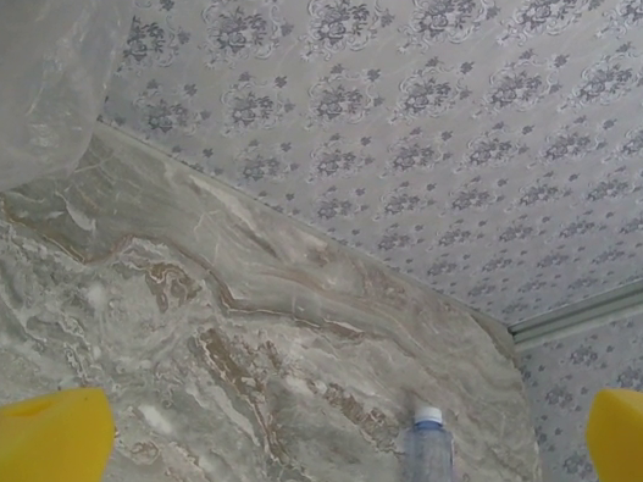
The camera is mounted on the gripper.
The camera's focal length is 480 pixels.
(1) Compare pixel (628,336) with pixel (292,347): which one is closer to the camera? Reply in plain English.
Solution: It looks like pixel (292,347) is nearer.
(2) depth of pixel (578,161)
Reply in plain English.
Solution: Around 0.545 metres.
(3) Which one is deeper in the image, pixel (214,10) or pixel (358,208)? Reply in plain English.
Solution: Pixel (358,208) is farther.
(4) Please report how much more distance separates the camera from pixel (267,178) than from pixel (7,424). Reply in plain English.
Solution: 0.490 metres farther.
